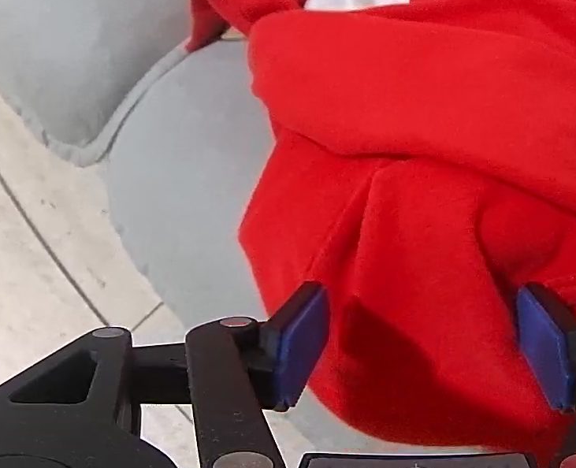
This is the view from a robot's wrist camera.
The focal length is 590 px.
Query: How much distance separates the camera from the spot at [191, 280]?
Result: 0.346 m
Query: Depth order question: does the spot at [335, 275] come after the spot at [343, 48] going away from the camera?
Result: no
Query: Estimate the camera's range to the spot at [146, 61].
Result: 0.400 m
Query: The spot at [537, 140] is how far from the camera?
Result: 0.162 m
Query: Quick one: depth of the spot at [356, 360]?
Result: 0.172 m
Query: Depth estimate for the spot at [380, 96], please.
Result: 0.188 m
